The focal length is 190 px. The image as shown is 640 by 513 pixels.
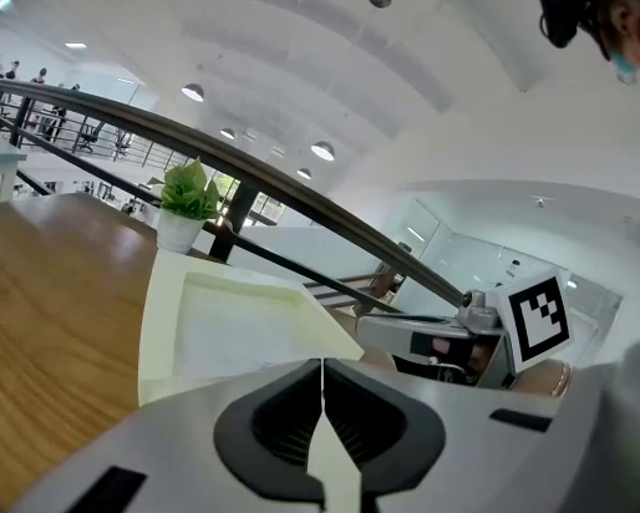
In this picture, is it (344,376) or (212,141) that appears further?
(212,141)

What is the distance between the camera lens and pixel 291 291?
0.404 metres

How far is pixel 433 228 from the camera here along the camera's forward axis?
11.508 ft

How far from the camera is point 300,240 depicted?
1954 millimetres

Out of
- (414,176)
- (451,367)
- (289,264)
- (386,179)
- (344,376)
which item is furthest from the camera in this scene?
(386,179)

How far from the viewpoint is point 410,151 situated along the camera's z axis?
2927mm

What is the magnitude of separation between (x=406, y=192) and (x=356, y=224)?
10.267 ft

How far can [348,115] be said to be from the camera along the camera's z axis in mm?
3366

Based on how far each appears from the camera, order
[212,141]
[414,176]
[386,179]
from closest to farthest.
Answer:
[212,141], [414,176], [386,179]

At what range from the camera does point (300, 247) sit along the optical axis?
6.454 feet

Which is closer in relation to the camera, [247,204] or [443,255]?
[247,204]

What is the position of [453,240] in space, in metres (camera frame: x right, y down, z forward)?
(2.821, -0.366, 3.482)

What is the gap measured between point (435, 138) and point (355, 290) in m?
3.148

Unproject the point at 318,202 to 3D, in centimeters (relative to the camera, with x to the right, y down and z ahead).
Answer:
(-0.5, -15.6, 53.3)

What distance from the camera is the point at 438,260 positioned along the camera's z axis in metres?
3.647

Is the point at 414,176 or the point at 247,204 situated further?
the point at 414,176

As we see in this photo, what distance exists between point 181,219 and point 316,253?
1.723 metres

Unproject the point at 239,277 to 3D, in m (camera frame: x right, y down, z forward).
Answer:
(-0.150, 0.037, 0.334)

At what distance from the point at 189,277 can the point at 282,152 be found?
20.004 ft

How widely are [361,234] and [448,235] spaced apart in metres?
4.003

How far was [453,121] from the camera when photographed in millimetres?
2129

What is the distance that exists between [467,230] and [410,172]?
164.2cm

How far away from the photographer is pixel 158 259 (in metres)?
0.232
